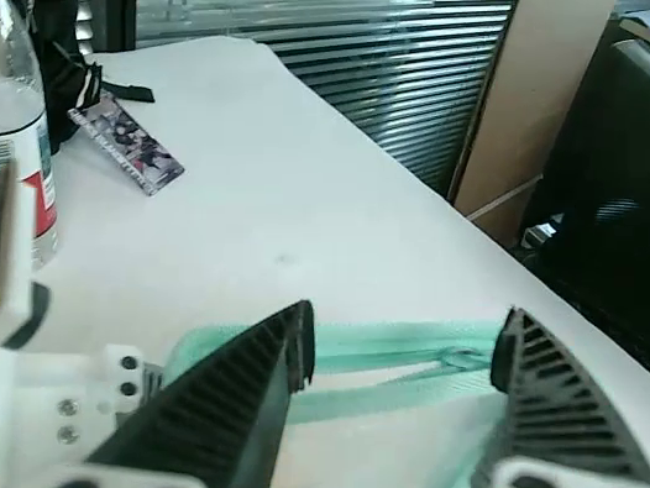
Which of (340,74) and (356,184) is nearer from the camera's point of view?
(356,184)

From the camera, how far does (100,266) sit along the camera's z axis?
17.15 inches

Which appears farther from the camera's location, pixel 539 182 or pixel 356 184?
pixel 539 182

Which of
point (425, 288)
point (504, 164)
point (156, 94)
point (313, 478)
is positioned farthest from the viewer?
point (504, 164)

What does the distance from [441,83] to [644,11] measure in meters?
0.660

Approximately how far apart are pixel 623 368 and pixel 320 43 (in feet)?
2.162

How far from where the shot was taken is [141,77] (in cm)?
64.1

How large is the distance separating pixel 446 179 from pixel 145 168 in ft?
3.230

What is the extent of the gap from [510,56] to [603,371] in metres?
0.744

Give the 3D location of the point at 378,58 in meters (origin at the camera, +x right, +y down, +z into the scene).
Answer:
(0.097, -0.335, 0.994)

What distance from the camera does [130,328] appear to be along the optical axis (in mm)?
402

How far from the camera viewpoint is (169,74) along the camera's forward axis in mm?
659

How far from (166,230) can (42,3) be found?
0.194 meters

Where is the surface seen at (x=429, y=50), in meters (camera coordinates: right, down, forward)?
(0.202, -0.375, 1.059)

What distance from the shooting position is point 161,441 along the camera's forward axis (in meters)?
0.088

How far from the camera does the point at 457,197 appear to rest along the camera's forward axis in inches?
47.82

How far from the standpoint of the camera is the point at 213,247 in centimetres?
47.4

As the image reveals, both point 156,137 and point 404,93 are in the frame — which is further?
point 404,93

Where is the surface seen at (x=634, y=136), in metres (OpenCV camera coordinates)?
(0.299, -0.104, 0.525)

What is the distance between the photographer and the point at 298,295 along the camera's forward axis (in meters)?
0.455

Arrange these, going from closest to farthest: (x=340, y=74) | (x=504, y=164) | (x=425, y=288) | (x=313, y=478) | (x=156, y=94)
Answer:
(x=313, y=478) → (x=425, y=288) → (x=156, y=94) → (x=340, y=74) → (x=504, y=164)

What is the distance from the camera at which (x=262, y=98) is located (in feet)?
2.180

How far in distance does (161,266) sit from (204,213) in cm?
7.3
